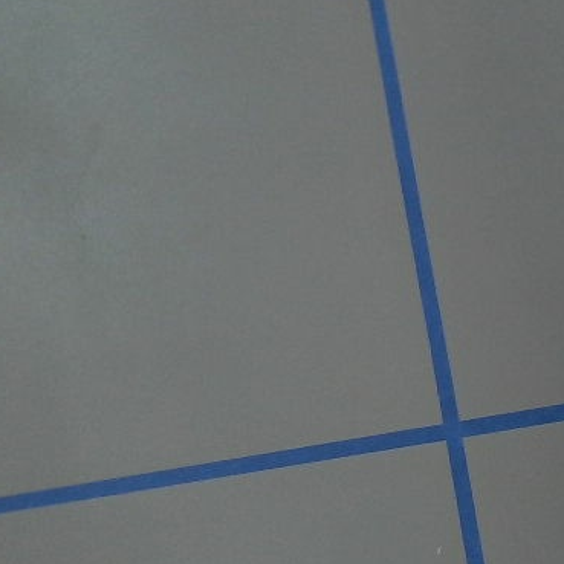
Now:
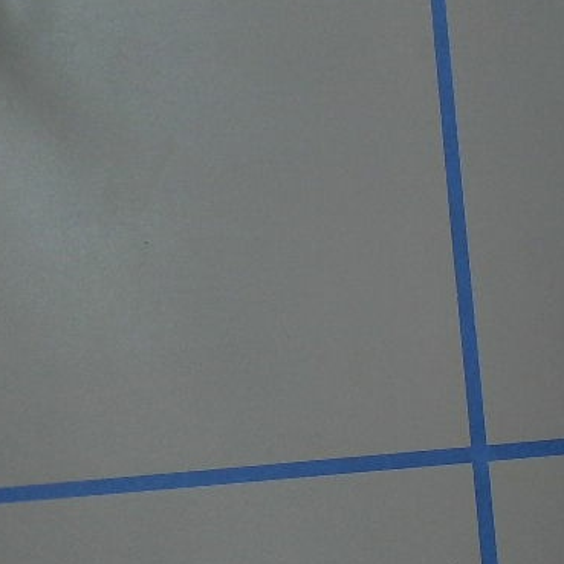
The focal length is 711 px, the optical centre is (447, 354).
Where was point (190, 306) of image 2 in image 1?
[136, 300]
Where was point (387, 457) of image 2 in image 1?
[356, 442]
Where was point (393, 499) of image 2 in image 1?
[366, 485]
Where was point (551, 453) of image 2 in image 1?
[527, 424]
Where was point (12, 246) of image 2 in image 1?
out of view
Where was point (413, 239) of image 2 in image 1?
[366, 210]
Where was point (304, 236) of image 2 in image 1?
[251, 215]
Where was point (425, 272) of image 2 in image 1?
[381, 244]
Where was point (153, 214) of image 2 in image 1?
[88, 205]
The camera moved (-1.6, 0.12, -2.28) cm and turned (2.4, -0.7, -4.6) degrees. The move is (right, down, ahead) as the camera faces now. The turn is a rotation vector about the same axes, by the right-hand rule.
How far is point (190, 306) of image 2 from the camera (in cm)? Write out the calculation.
Match in image 1: (136, 300)
Lens distortion: small
Without the rotation = (136, 300) rotated by (-2.4, 0.7, 4.6) degrees = (151, 306)
Parallax in x = 151 - 190 = -39 px
Pixels from centre = 151 - 447 = -296 px
Depth = (focal length * move right - pixels from centre * move ahead) / parallax = (711 * (-1.6) - (-296) * (-2.28)) / (-39) = (-1137.6 - 674.88) / (-39) = -1812.48 / (-39) = 46.5 cm
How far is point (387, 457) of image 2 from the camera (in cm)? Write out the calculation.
Match in image 1: (356, 442)
Lens distortion: small
Without the rotation = (356, 442) rotated by (-2.4, 0.7, 4.6) degrees = (356, 465)
Parallax in x = 356 - 387 = -31 px
Pixels from centre = 356 - 447 = -91 px
Depth = (focal length * move right - pixels from centre * move ahead) / parallax = (711 * (-1.6) - (-91) * (-2.28)) / (-31) = (-1137.6 - 207.48) / (-31) = -1345.08 / (-31) = 43.4 cm
